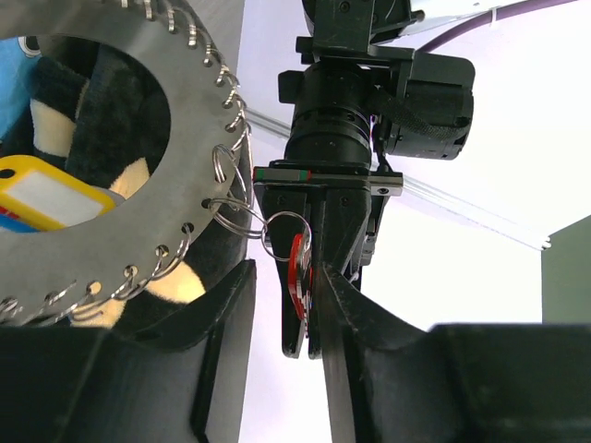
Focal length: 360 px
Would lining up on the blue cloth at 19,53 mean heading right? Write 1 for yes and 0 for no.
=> 0
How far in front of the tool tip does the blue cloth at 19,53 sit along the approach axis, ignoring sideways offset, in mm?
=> About 183 mm
